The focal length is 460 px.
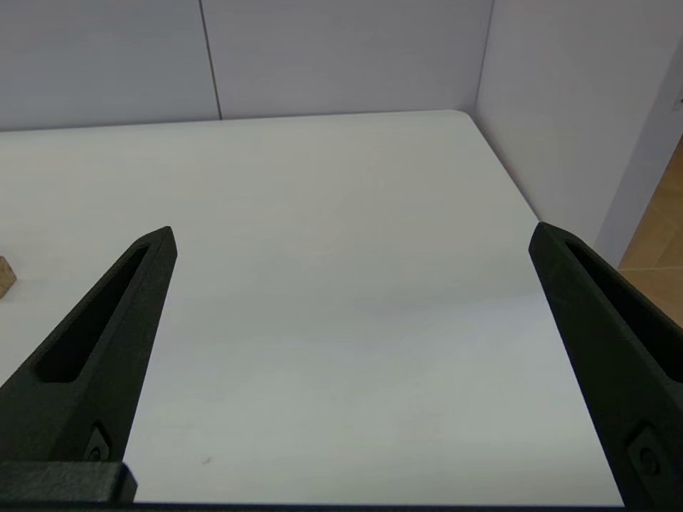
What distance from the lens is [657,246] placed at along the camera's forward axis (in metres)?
1.515

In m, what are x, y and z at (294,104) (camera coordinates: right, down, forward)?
(-0.069, -0.219, 0.663)

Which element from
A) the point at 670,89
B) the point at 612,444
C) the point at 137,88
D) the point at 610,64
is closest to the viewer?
the point at 612,444

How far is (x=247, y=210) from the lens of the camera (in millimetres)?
497

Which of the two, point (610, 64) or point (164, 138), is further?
point (164, 138)

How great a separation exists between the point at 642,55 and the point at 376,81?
0.370m

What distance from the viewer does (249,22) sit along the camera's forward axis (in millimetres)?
589

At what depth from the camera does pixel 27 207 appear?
1.682ft

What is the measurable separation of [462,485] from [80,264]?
38.4 centimetres

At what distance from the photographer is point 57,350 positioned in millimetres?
81

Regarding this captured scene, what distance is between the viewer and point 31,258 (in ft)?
1.436

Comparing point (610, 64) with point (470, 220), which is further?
point (470, 220)

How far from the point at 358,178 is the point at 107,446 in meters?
0.489

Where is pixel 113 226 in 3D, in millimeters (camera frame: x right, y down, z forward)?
(-247, -32, 479)

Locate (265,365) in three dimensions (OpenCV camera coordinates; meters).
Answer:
(-0.057, 0.081, 0.337)

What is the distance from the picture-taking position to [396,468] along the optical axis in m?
0.277

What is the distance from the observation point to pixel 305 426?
0.978ft

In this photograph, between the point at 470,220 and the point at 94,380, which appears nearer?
the point at 94,380

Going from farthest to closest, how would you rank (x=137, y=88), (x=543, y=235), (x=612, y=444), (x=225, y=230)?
1. (x=137, y=88)
2. (x=225, y=230)
3. (x=543, y=235)
4. (x=612, y=444)

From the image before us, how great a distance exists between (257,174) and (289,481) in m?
0.378

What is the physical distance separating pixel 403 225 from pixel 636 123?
0.207 metres

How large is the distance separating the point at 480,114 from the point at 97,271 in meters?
0.531

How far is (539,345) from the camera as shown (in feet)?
1.150
